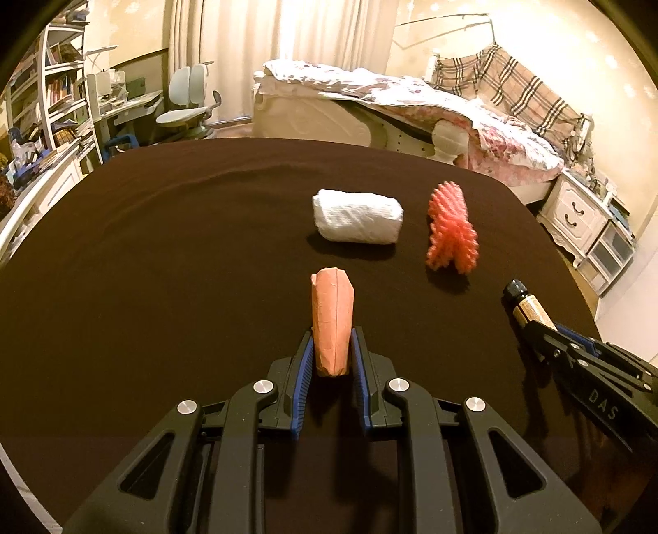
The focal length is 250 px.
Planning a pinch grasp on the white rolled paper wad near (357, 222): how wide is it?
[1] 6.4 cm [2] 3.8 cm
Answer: 2
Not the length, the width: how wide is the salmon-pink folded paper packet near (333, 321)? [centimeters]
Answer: 1.8 cm
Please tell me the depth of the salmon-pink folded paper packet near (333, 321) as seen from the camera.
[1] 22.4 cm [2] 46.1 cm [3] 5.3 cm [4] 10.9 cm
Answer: 4
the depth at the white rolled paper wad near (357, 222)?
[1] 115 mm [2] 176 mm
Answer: 2
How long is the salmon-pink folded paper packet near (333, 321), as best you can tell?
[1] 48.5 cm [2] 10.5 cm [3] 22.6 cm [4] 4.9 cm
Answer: 4
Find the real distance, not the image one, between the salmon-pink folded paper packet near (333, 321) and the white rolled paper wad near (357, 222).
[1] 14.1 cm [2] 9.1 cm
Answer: 2
